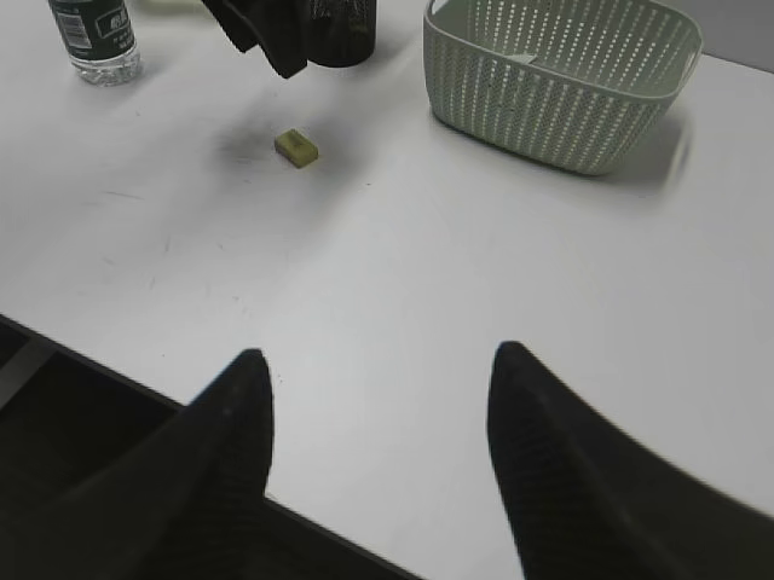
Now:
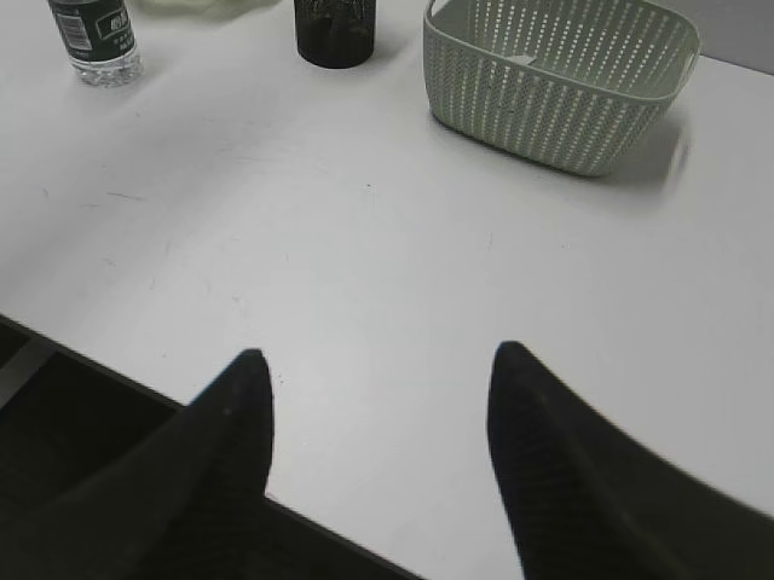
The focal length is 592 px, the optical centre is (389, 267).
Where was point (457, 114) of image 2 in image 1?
[458, 113]
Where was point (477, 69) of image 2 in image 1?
[477, 67]
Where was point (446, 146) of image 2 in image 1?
[447, 145]
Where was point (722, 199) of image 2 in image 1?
[723, 198]
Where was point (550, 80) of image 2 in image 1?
[551, 78]
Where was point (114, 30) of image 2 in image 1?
[114, 29]
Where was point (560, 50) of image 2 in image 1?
[561, 48]
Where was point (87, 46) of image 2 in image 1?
[87, 45]
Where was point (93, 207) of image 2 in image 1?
[93, 206]
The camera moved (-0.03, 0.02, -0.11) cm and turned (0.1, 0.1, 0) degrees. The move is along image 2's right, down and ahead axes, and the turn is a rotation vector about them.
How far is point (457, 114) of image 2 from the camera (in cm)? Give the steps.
Same point in image 1: (458, 113)
Lens distortion: small
Corrected for the turn = (458, 113) rotated by (-0.1, -0.1, 0) degrees = (457, 114)
Disparity in x = 457 - 457 = 0 px, too small to triangulate
Estimated depth ≈ 49.9 cm
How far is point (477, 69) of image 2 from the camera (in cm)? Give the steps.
Same point in image 1: (477, 67)
Lens distortion: small
Corrected for the turn = (477, 67) rotated by (-0.1, -0.1, 0) degrees = (476, 68)
Disparity in x = 476 - 477 = -1 px, too small to triangulate
Estimated depth ≈ 45.3 cm
